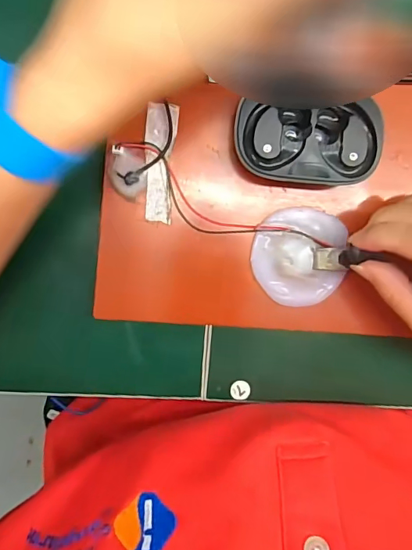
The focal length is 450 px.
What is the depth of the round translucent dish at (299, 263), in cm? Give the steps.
Endpoints: (299, 207), (299, 307)
Physical size ≈ 6.3 cm
Size in pixels = 307 - 207 = 100 px
Distance = focal length · physical size / size in pixels = 450 · 6.3 / 100 = 28.4 cm
